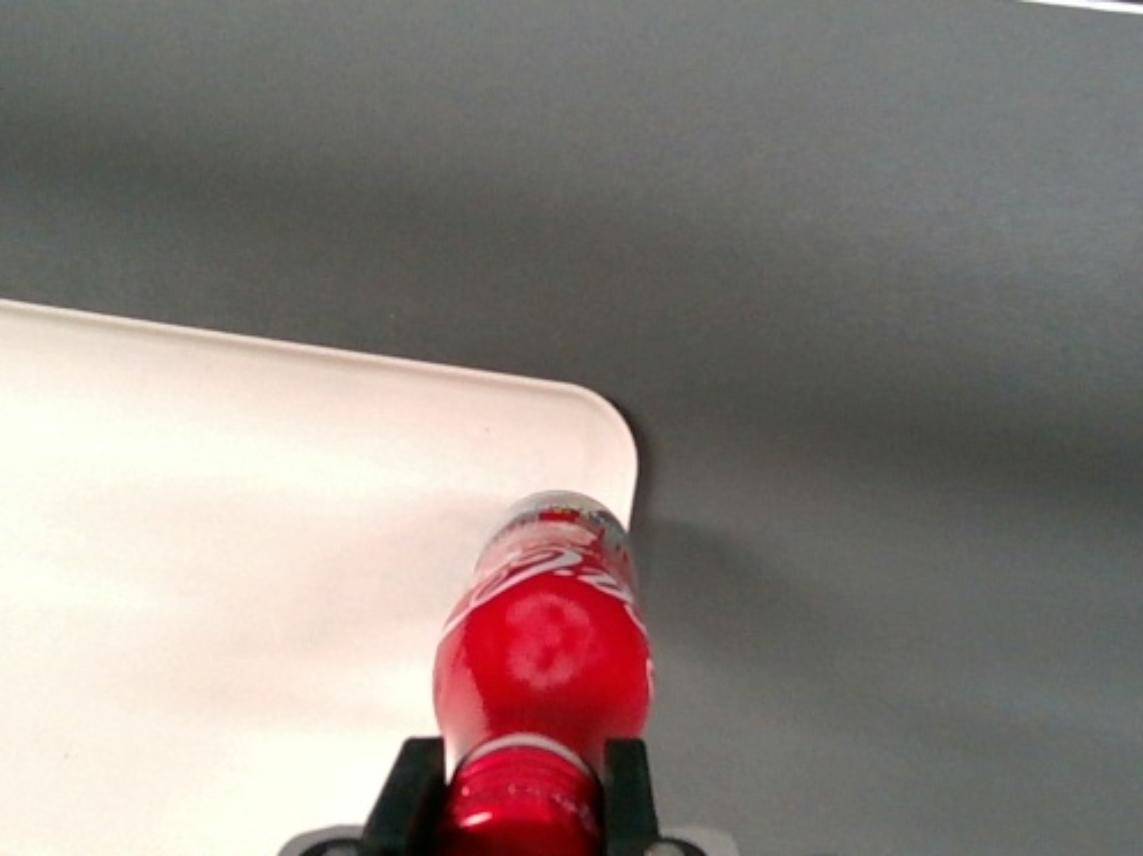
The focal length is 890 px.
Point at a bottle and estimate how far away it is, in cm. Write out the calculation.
Position in the image: (543, 661)
Edge pixels: (436, 722), (643, 727)
Span in the image = √((643 - 436)² + (727 - 722)²) = 207 px
Real span ≈ 4.1 cm
Depth = focal length × real span / span in the image = 890 × 4.1 / 207 = 17.6 cm
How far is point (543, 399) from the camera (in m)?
0.38
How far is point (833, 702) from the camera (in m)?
0.38
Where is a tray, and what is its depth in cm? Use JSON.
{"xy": [97, 574], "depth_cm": 39.8}
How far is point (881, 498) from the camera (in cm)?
37.6
